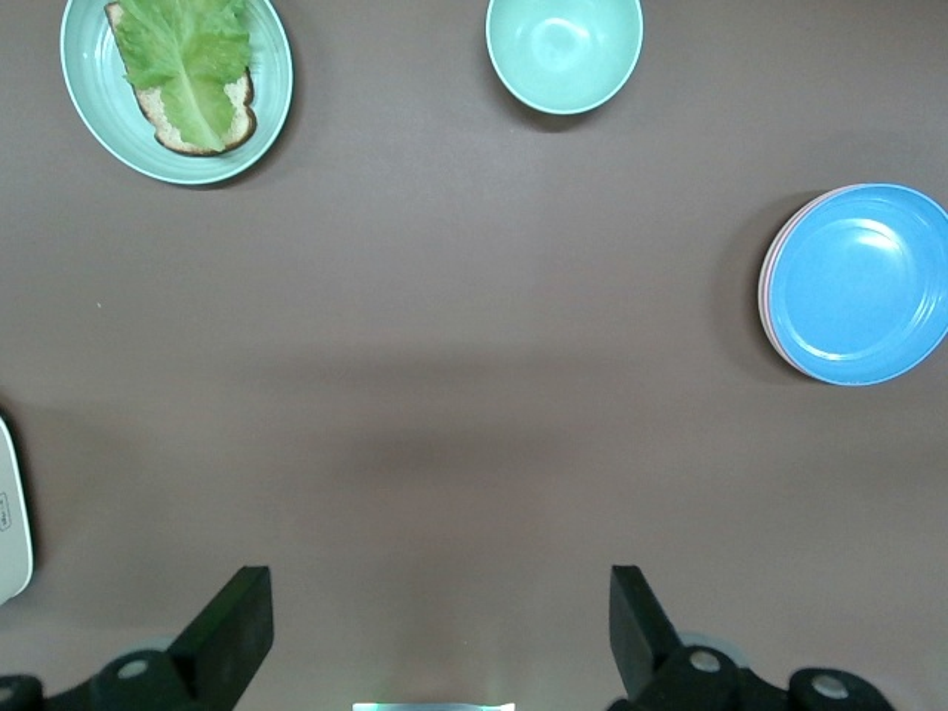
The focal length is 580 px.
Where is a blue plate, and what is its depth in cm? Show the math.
Pixel: (856, 295)
Edge pixels: (856, 185), (856, 384)
Size in the image = 384 − 185 = 199 px
True size ≈ 19.9 cm
Distance from the camera = focal length × true size / size in the image = 580 × 19.9 / 199 = 58.0 cm
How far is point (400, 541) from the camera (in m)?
0.63
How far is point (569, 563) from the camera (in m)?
0.65
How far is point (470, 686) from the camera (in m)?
0.68
